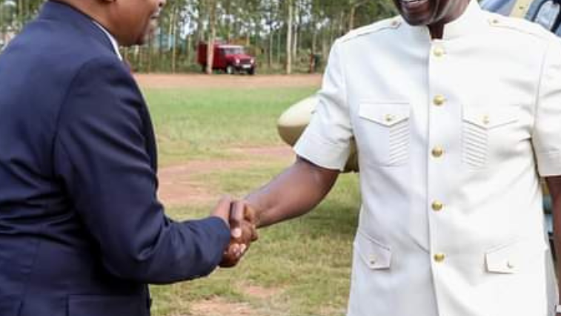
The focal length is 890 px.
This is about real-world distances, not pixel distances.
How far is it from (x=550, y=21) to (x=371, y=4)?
124 feet

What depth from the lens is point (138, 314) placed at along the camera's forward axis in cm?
199

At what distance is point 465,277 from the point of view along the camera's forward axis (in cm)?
202

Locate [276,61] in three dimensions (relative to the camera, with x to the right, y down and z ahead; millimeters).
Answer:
(-233, -6020, 55072)

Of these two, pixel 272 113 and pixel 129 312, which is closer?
pixel 129 312

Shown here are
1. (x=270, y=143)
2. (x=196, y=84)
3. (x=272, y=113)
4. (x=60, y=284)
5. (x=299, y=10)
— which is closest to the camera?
(x=60, y=284)

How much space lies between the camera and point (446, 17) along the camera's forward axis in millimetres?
2073

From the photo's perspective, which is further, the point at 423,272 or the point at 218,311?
the point at 218,311

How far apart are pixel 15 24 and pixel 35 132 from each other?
4113 centimetres

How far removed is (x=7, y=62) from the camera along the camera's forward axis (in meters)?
1.86

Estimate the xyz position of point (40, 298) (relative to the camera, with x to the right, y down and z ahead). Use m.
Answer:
(-0.49, 0.29, 1.81)

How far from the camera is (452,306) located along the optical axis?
2007mm

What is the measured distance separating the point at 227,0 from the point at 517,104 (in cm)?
4445

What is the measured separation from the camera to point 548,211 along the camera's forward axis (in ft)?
20.4

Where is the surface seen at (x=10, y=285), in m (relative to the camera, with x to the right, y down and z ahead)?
(-0.55, 0.26, 1.80)

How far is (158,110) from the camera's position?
18763 millimetres

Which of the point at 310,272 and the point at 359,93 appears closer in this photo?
the point at 359,93

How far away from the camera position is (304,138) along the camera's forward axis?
2316 mm

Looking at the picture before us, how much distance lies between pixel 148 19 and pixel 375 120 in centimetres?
58

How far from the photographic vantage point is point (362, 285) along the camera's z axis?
2.15 m

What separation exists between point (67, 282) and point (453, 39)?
3.36ft

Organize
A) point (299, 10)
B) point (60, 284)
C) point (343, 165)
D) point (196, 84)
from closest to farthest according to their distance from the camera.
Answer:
1. point (60, 284)
2. point (343, 165)
3. point (196, 84)
4. point (299, 10)

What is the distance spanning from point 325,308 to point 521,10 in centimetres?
277
